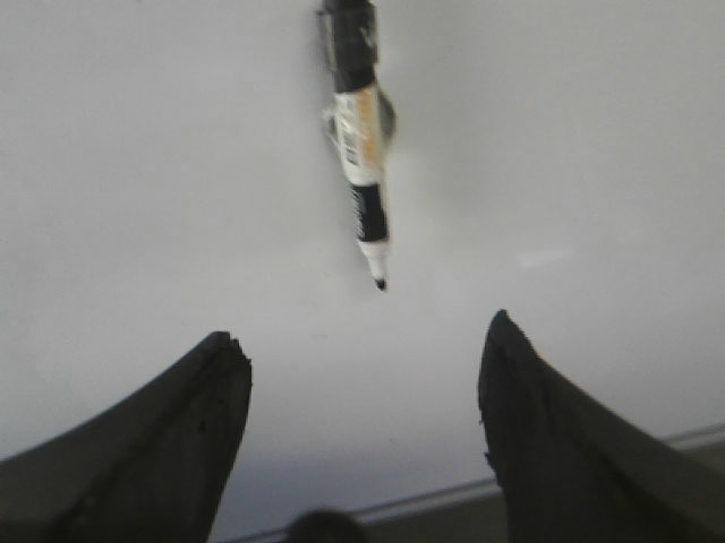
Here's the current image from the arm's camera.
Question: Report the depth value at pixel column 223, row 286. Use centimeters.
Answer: 28.2 cm.

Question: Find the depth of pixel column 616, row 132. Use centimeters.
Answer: 25.3 cm.

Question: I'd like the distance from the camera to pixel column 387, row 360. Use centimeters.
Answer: 31.6 cm.

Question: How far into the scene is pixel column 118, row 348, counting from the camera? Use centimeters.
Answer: 29.7 cm.

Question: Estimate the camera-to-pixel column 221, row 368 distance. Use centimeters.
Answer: 10.7 cm.

